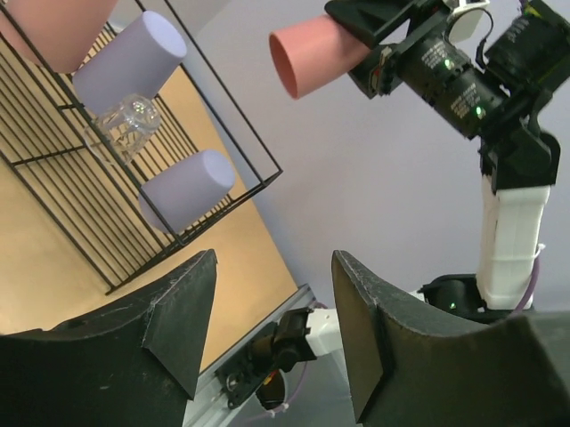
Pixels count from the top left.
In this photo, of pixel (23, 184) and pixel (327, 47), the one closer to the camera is pixel (327, 47).
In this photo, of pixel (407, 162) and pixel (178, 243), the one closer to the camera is pixel (178, 243).
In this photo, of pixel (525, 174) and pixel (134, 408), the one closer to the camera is pixel (134, 408).
